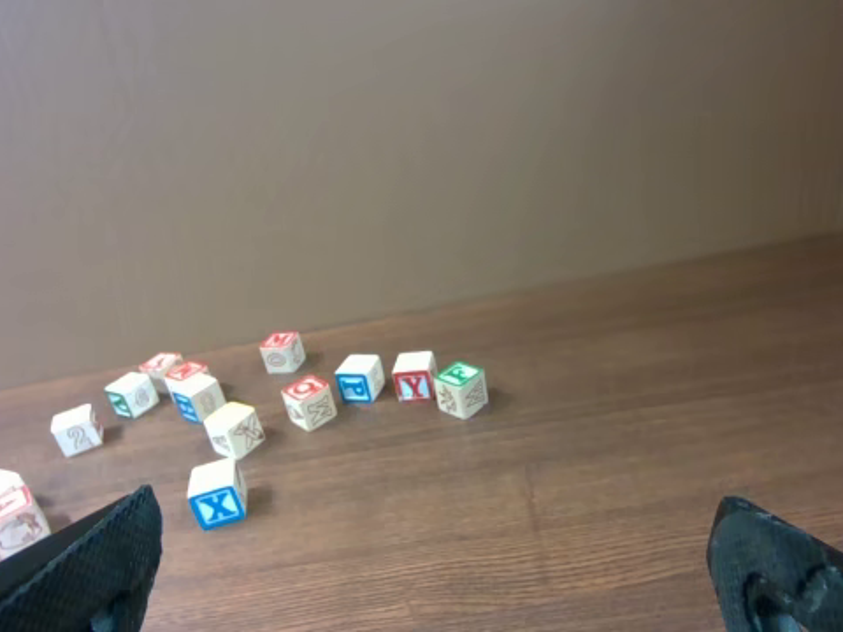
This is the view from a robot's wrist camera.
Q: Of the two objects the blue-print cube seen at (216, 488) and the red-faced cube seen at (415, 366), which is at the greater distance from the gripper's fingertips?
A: the red-faced cube
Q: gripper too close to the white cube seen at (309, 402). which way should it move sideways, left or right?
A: right
